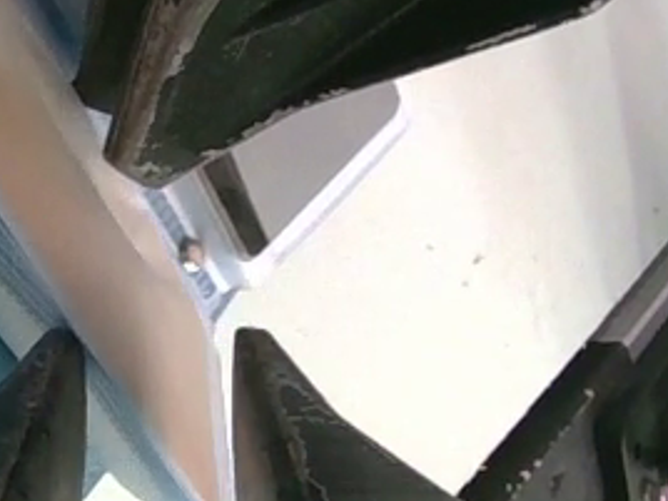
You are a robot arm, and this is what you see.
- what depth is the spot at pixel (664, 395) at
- 391 mm
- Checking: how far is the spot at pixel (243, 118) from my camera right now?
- 165 mm
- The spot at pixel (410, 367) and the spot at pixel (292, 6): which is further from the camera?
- the spot at pixel (410, 367)
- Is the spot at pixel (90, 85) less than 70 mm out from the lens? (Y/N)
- N
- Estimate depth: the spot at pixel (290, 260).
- 240 mm
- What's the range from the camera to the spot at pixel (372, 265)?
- 266 mm
